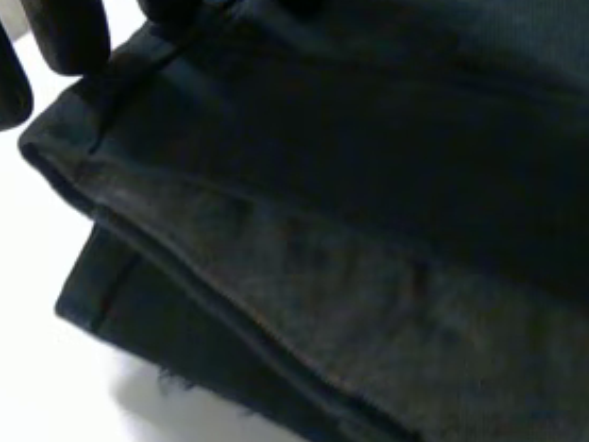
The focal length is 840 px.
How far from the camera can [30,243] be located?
1.001 feet

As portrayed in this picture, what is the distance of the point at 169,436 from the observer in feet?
0.62

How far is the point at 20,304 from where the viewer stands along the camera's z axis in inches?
10.65

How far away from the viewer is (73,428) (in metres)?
0.21
